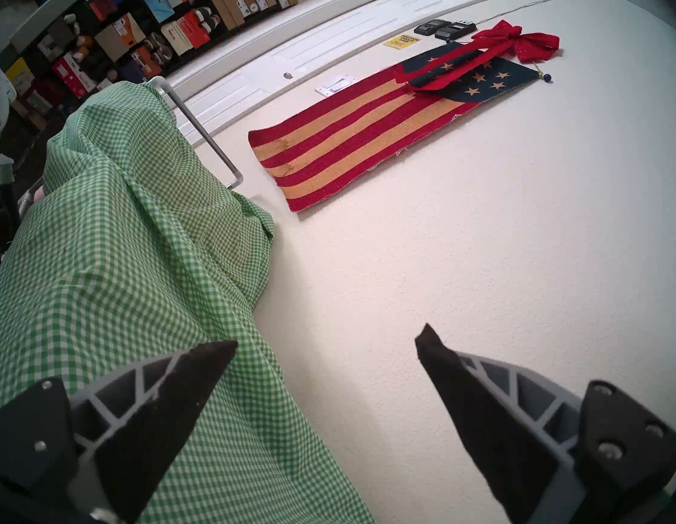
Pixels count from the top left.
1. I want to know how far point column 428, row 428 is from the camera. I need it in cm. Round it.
about 35 cm
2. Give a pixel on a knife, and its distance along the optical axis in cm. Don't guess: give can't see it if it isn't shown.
can't see it
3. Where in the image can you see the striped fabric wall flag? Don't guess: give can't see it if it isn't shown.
column 365, row 130
